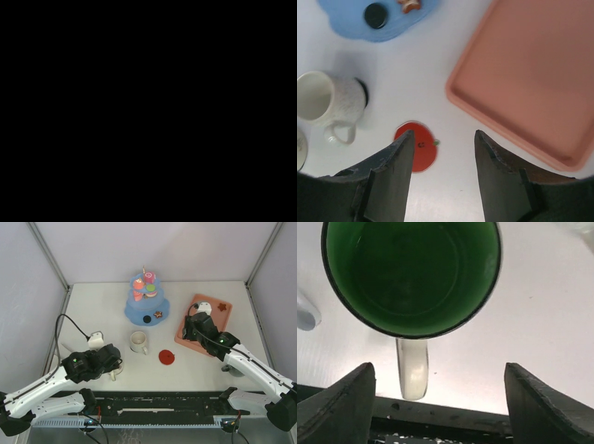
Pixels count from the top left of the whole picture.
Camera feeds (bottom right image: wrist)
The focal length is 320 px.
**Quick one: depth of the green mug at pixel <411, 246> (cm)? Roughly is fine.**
About 28 cm.

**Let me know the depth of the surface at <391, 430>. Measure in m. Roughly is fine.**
The camera is 0.31 m from the surface at <391, 430>.

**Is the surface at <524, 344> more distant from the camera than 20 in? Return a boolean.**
false

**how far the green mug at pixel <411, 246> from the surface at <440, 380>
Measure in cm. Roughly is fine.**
~13 cm

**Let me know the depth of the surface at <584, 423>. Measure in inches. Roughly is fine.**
Around 3 in.

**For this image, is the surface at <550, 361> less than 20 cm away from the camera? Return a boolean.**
false

